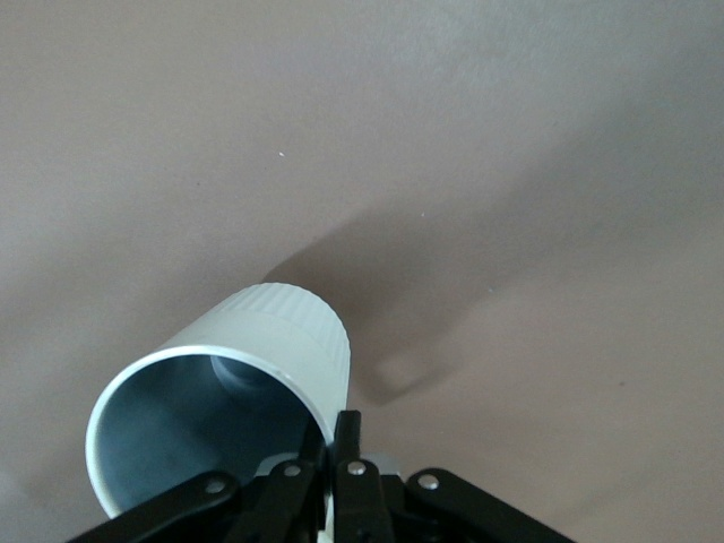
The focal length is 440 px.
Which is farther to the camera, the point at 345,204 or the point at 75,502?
the point at 75,502

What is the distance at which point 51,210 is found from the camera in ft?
0.789

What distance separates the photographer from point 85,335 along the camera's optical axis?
0.259 m

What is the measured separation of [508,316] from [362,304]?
82 mm

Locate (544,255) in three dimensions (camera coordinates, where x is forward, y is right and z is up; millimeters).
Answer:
(235, 97, 10)

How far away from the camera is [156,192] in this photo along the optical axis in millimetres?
236

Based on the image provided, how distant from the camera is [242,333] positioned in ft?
0.462

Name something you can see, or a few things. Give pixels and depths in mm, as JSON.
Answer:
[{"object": "cup", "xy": [215, 402], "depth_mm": 205}]

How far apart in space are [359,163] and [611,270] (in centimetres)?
14.7

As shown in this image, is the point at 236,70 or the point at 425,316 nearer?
the point at 236,70

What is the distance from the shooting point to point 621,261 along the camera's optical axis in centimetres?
23.4

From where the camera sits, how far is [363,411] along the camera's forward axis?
0.863 ft

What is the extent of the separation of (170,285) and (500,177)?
0.190 m

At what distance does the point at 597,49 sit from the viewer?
207 mm

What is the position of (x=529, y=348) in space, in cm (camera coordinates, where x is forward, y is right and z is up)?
(24.9, 9.4, -4.3)

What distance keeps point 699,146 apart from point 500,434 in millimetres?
189

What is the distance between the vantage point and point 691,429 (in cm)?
25.6

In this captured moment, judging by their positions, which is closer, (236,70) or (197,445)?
(197,445)
